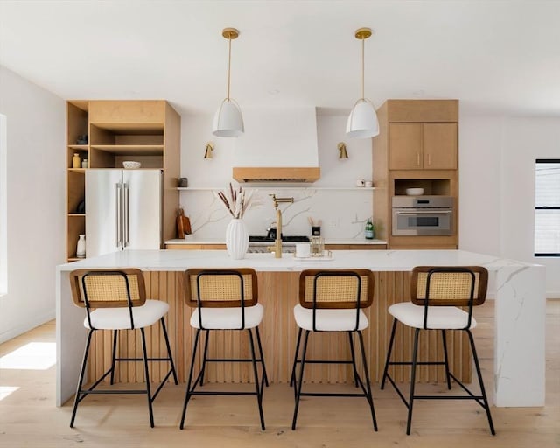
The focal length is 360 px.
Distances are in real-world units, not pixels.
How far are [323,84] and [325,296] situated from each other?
2.59 m

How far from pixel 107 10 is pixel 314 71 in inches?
70.4

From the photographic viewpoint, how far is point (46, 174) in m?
4.01

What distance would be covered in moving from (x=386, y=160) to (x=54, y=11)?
3398 mm

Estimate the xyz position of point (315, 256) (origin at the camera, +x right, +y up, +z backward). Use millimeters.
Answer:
(238, -221, -2410)

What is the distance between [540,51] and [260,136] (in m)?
2.81

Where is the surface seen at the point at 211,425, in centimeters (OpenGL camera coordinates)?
(-38, -113, -200)

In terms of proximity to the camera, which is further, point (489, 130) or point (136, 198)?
point (489, 130)

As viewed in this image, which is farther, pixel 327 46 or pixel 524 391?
pixel 327 46

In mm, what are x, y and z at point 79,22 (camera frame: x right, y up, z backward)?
(-1425, 1431, -2543)

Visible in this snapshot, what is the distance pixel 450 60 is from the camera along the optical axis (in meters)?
3.17

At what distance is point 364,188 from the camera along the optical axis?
4.69 meters

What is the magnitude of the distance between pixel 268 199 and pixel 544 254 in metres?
4.04

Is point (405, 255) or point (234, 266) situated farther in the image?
point (405, 255)

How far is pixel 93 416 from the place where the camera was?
82.4 inches

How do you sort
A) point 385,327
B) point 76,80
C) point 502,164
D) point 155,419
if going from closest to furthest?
point 155,419
point 385,327
point 76,80
point 502,164

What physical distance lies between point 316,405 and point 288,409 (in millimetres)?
180

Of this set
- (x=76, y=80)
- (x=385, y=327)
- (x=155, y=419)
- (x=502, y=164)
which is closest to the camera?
(x=155, y=419)

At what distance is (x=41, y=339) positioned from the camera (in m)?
3.45

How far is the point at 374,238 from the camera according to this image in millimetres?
4734

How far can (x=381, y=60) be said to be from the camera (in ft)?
10.4

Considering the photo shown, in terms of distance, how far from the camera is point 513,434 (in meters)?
1.94

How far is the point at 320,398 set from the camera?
90.8 inches
